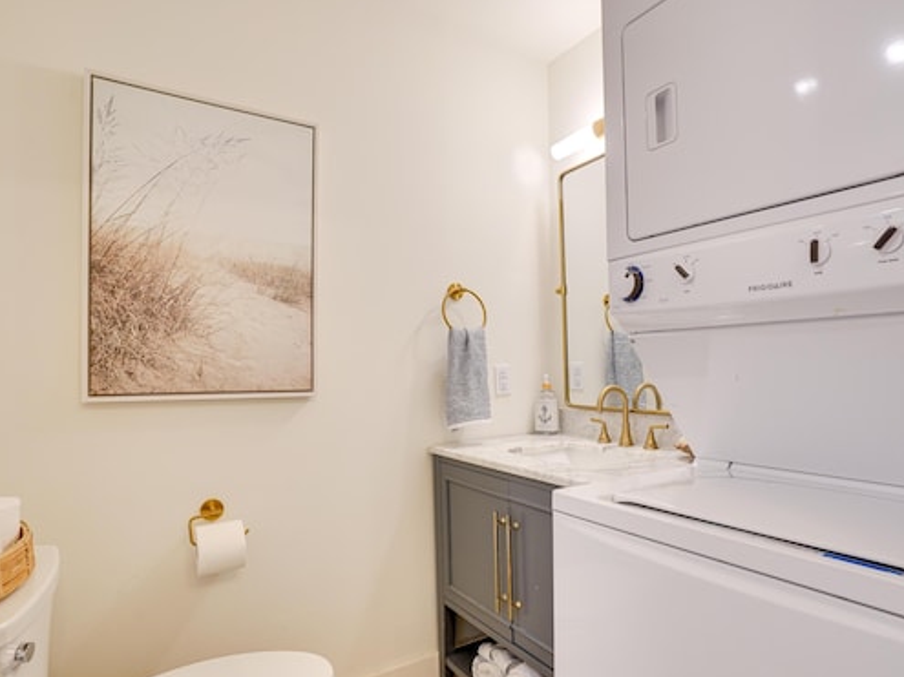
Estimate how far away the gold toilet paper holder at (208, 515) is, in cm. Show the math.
Edge pixels: (222, 501), (188, 537)
Real span: about 14.8 cm
Span in pixels = sqrt((222 - 188)^2 + (537 - 501)^2) = 50 px
Focal length: about 550 px
Distance from the camera = focal length * real span / span in pixels = 550 * 14.8 / 50 = 162.8 cm
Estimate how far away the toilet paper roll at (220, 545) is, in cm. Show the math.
Edge pixels: (220, 520), (220, 574)
Real span: about 15.2 cm
Span in pixels = 574 - 520 = 54 px
Distance from the camera = focal length * real span / span in pixels = 550 * 15.2 / 54 = 154.8 cm
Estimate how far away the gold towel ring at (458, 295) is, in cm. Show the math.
Edge pixels: (440, 307), (487, 307)
Real span: about 17.9 cm
Span in pixels = 487 - 440 = 47 px
Distance from the camera = focal length * real span / span in pixels = 550 * 17.9 / 47 = 209.5 cm
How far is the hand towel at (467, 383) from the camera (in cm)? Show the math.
Edge pixels: (466, 327), (466, 424)
Real span: about 36.3 cm
Span in pixels = 424 - 327 = 97 px
Distance from the camera = focal length * real span / span in pixels = 550 * 36.3 / 97 = 205.8 cm
